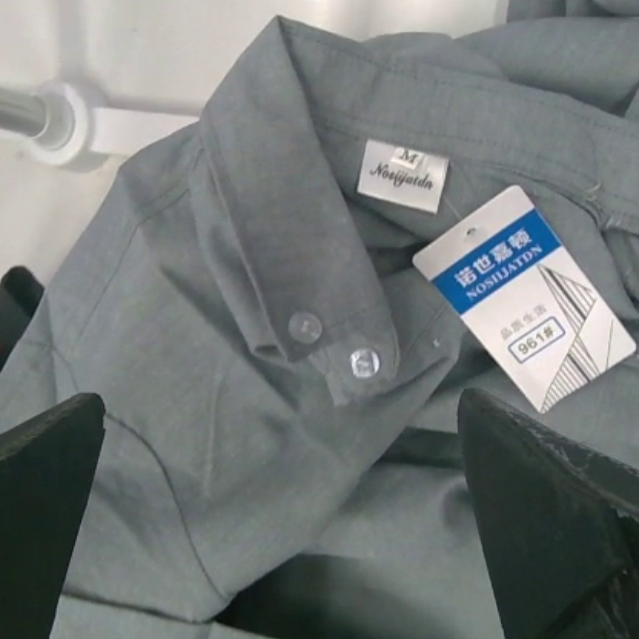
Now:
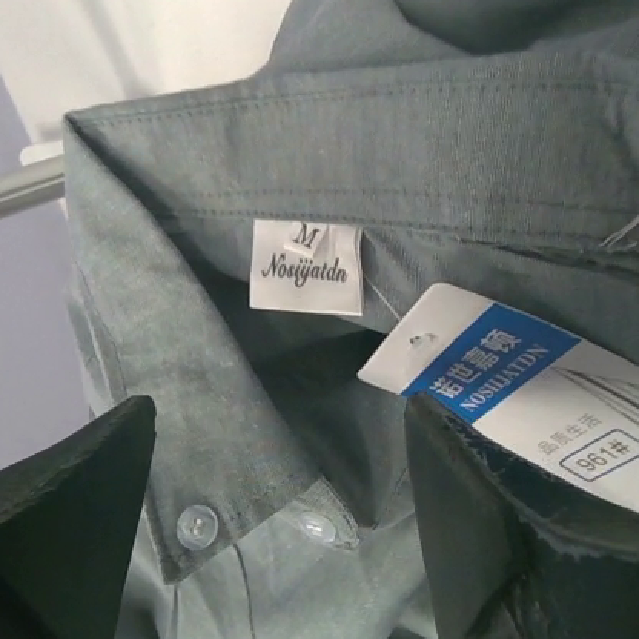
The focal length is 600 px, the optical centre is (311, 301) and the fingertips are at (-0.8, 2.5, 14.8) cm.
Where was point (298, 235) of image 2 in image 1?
[402, 155]
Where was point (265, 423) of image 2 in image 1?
[365, 265]
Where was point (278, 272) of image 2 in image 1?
[382, 174]
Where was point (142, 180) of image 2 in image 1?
[305, 82]
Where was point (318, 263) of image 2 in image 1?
[412, 175]
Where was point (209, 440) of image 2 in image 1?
[316, 268]
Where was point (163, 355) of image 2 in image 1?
[283, 205]
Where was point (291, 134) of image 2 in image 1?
[412, 96]
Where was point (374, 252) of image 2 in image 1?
[454, 176]
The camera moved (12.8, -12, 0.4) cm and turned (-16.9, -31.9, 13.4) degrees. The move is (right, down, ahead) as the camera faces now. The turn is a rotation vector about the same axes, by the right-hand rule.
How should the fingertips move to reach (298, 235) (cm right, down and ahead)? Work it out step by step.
In image 1: (402, 155)
Lens distortion: small
Without the rotation = (402, 155) rotated by (16.9, 31.9, -13.4) degrees = (788, -218)
Parallax in x = 788 - 298 = 490 px
Pixels from centre = 788 - 311 = 477 px
Depth = (focal length * move right - pixels from centre * move ahead) / parallax = (600 * 12.8 - 477 * 0.4) / 490 = (7680 - 190.8) / 490 = 7489.2 / 490 = 15.3 cm
Right of the camera = (x - centre x) * depth / focal length = (298 - 311) * 15.3 / 600 = -0.3 cm
Down from the camera = (y - centre y) * depth / focal length = (235 - 301) * 15.3 / 600 = -1.7 cm
From the fingertips = (right, down, depth) - fingertips = (-0.3, -1.7, 15.3) - (-0.8, 2.5, 14.8) = (0.5, -4.2, 0.5) cm
Between the fingers? no
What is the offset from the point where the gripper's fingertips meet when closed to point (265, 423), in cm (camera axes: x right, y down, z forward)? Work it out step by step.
In image 1: (365, 265)
Lens distortion: small
Without the rotation = (365, 265) rotated by (16.9, 31.9, -13.4) degrees = (744, -24)
Parallax in x = 744 - 265 = 479 px
Pixels from centre = 744 - 311 = 433 px
Depth = (focal length * move right - pixels from centre * move ahead) / parallax = (600 * 12.8 - 433 * 0.4) / 479 = (7680 - 173.2) / 479 = 7506.8 / 479 = 15.7 cm
Right of the camera = (x - centre x) * depth / focal length = (265 - 311) * 15.7 / 600 = -1.2 cm
Down from the camera = (y - centre y) * depth / focal length = (423 - 301) * 15.7 / 600 = 3.2 cm
From the fingertips = (right, down, depth) - fingertips = (-1.2, 3.2, 15.7) - (-0.8, 2.5, 14.8) = (-0.4, 0.7, 0.9) cm
Between the fingers? maybe
